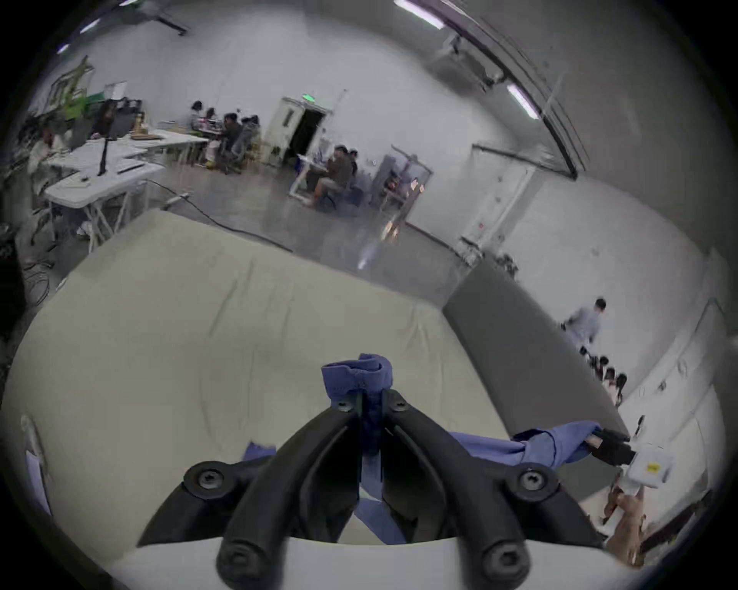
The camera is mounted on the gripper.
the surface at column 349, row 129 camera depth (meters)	5.14
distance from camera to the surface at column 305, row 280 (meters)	1.01
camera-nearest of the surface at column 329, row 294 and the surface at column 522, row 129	surface at column 329, row 294
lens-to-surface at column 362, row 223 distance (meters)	4.60
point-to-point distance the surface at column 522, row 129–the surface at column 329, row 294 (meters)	8.36
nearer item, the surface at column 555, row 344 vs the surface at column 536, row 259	surface at column 555, row 344
